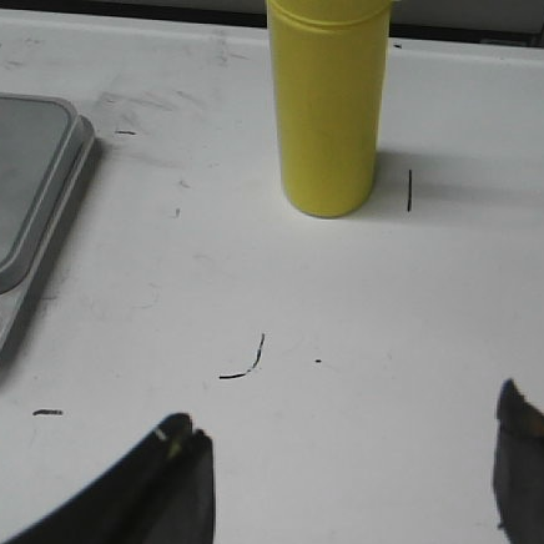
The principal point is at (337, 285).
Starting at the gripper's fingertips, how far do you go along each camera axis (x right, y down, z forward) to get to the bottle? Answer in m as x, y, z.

(-0.009, -0.144, 0.170)

